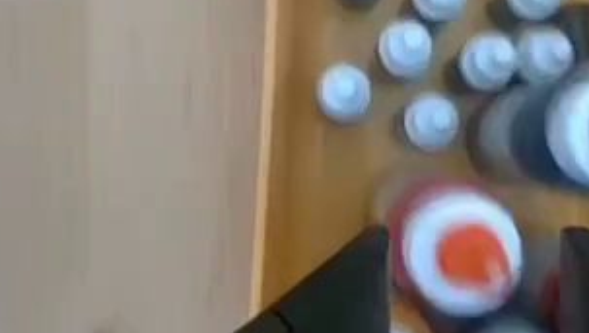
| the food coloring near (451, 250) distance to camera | 15cm |
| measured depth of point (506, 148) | 18cm |
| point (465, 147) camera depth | 23cm |
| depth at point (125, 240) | 24cm |
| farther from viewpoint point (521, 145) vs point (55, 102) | point (55, 102) |
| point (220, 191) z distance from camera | 24cm |
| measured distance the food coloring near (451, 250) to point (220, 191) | 11cm |
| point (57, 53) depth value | 24cm |
